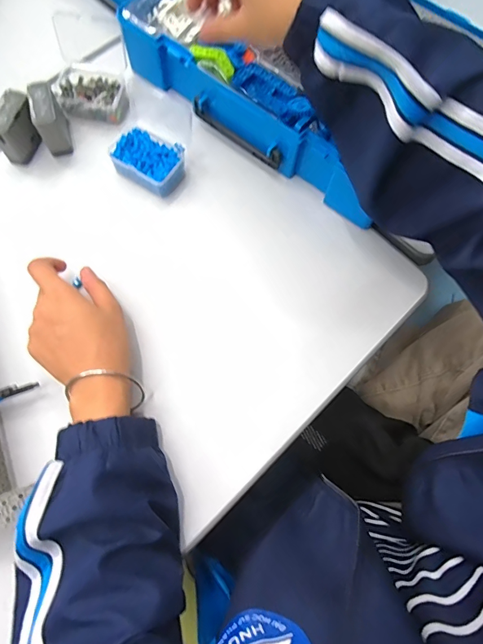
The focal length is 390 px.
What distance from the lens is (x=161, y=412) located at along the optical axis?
370 mm

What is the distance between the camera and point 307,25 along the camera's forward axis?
0.298 m

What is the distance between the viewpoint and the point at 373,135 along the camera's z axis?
1.054ft

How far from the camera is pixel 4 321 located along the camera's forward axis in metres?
0.396

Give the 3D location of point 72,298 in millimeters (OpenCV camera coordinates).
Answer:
(-145, -20, 338)

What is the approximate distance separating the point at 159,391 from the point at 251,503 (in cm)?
17.5

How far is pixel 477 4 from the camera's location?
0.577 metres

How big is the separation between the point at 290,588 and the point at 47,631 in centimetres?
17.6

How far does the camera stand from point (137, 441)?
320mm

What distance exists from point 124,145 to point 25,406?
0.288 meters

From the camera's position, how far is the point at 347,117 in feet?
1.093

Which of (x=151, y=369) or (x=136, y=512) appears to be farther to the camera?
(x=151, y=369)

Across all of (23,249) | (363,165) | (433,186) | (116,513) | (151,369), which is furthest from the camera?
(23,249)

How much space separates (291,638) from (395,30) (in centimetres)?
38.3

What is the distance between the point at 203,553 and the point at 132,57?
1.902 feet

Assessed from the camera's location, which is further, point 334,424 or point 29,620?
point 334,424

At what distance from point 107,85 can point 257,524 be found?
53.2cm

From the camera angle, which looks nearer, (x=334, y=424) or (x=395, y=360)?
(x=334, y=424)

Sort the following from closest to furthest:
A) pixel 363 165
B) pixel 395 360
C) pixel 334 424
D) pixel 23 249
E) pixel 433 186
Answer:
1. pixel 433 186
2. pixel 363 165
3. pixel 23 249
4. pixel 334 424
5. pixel 395 360

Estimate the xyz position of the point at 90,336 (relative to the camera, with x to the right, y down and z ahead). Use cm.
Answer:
(-12.7, 1.2, 33.1)

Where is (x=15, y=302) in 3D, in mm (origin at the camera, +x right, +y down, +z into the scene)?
(-235, -20, 408)

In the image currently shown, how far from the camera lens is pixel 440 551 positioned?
0.804 feet

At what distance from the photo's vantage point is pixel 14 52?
1.617ft
